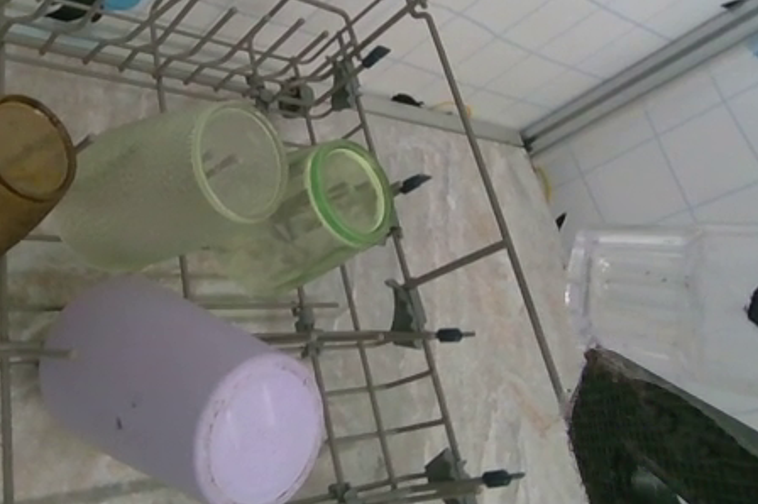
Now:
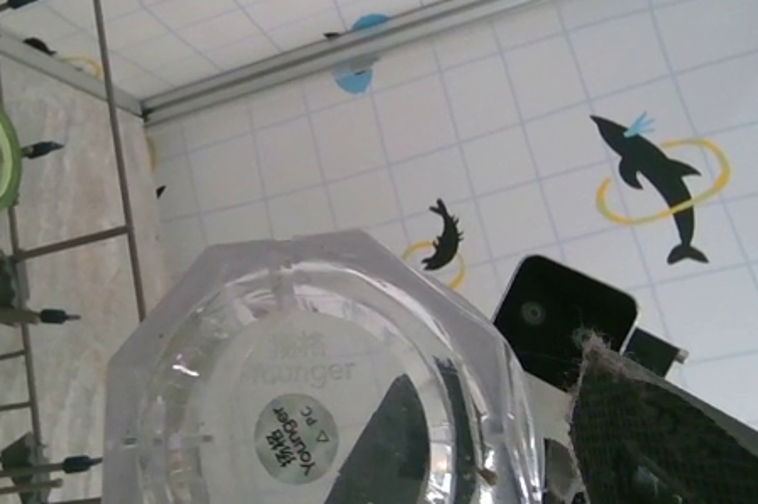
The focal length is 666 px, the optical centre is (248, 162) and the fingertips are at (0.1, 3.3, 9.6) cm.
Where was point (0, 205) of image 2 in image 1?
[381, 233]
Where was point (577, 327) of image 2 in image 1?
out of view
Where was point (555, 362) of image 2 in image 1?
out of view
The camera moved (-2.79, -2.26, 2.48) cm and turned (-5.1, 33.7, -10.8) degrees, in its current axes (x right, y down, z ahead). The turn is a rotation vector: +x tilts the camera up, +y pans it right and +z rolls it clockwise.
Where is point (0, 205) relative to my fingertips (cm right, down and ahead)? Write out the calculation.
Same point in image 1: (381, 233)
Lens distortion: small
Corrected for the turn = (381, 233) rotated by (5.1, -33.7, 10.8) degrees = (-35, 160)
Shift in y = 160 - 205 = -45 px
Pixels from centre = 160 - 162 = -2 px
Depth = (focal length × move down - pixels from centre × move ahead) / shift = (666 × (-2.26) - (-2) × 2.48) / (-45) = (-1505.16 - (-4.96)) / (-45) = -1500.2 / (-45) = 33.3 cm
Right of the camera = (x - centre x) × depth / focal length = (0 - 248) × 33.3 / 666 = -12.4 cm
Down from the camera = (y - centre y) × depth / focal length = (205 - 162) × 33.3 / 666 = 2.1 cm
Offset = (right, down, depth) - fingertips = (-12.4, 2.1, 33.3) - (0.1, 3.3, 9.6) = (-12.5, -1.2, 23.7) cm
Between the fingers? no
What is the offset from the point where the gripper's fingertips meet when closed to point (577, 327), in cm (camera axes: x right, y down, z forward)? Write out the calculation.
Same point in image 1: out of view, so can't triangulate
Depth by eye ≈ 23.5 cm
Right of the camera ≈ 11.8 cm
Down from the camera ≈ 5.9 cm
Offset = (right, down, depth) - fingertips = (11.8, 5.9, 23.5) - (0.1, 3.3, 9.6) = (11.7, 2.6, 13.9) cm
Between the fingers? no
